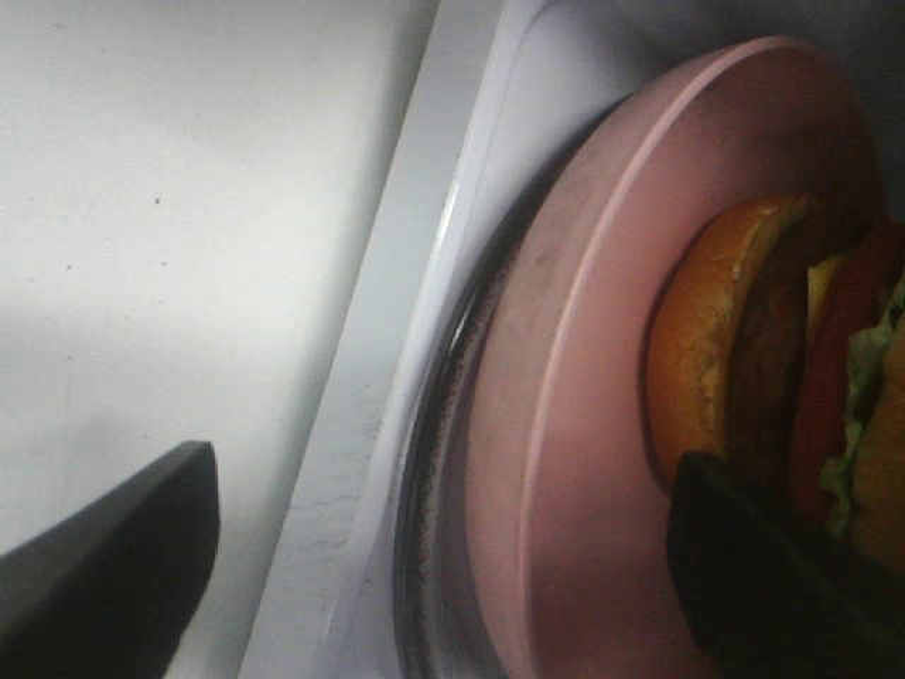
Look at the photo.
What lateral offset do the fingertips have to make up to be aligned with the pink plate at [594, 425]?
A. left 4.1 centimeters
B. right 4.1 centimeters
B
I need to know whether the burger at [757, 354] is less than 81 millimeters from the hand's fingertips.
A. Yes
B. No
B
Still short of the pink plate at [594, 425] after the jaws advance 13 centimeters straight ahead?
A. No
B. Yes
A
